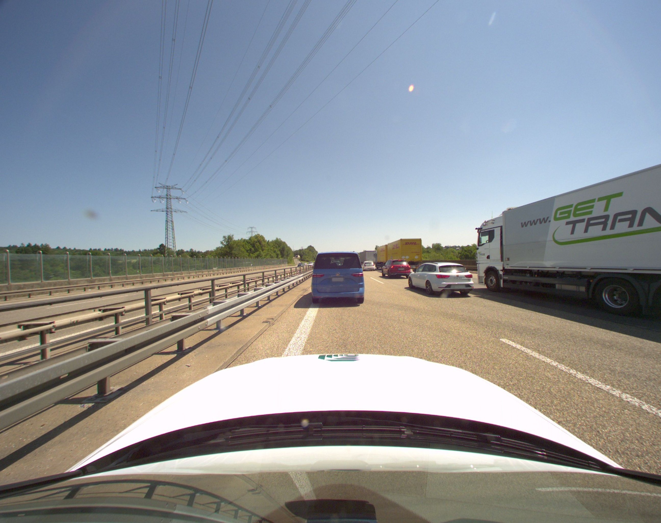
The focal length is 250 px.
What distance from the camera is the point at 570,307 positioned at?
751 centimetres

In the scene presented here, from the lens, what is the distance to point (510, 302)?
8.73 meters

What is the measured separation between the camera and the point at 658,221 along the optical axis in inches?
225

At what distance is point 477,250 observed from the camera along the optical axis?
1305cm

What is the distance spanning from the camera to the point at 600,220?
6951 mm

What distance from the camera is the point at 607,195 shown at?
22.3 feet

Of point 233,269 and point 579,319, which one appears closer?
point 579,319

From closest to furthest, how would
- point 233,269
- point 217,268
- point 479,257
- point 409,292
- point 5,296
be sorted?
point 409,292 < point 479,257 < point 5,296 < point 217,268 < point 233,269

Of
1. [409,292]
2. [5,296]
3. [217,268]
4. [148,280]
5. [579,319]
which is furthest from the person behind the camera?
[217,268]

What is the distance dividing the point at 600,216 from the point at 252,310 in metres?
10.3

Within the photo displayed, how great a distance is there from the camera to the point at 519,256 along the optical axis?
9986mm

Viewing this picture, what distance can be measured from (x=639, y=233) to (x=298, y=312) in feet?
29.4

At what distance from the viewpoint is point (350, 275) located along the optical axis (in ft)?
27.9

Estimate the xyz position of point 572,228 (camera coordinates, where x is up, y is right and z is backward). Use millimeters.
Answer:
(952, 7397, -7698)

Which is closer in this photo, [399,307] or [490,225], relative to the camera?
[399,307]

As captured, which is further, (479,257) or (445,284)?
(479,257)

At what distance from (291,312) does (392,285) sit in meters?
9.37

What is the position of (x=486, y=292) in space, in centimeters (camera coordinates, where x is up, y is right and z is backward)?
(-147, 699, -1143)

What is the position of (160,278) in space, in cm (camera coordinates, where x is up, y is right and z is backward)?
(-240, -2267, -3201)

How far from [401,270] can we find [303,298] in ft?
40.8

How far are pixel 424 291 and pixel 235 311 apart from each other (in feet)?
30.4

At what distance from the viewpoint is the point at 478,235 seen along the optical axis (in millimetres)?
12974

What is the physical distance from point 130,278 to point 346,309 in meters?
31.9
